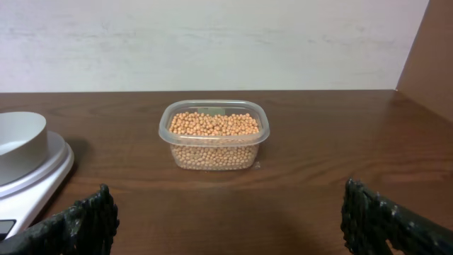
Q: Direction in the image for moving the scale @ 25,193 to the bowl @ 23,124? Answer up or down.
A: up
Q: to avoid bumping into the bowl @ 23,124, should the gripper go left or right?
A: right
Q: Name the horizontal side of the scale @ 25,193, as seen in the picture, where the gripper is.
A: right
